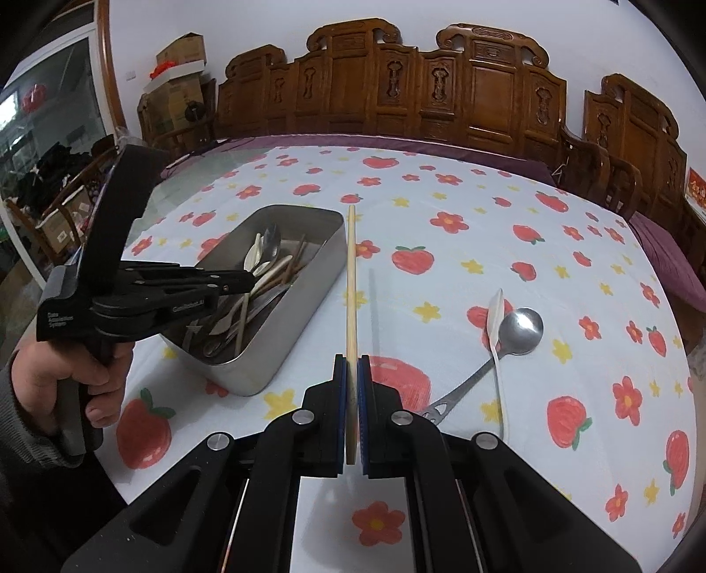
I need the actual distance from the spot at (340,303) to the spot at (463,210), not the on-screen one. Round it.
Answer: 26 cm
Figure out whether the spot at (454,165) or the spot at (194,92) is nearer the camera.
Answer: the spot at (454,165)
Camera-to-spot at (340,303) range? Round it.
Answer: 27 cm
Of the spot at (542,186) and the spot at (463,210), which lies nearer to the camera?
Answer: the spot at (463,210)
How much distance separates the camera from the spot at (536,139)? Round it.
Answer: 83 cm
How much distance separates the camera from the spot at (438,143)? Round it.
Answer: 102 cm
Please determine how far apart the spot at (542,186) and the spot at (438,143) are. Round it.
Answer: 70 cm
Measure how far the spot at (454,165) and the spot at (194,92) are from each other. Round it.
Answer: 195 cm
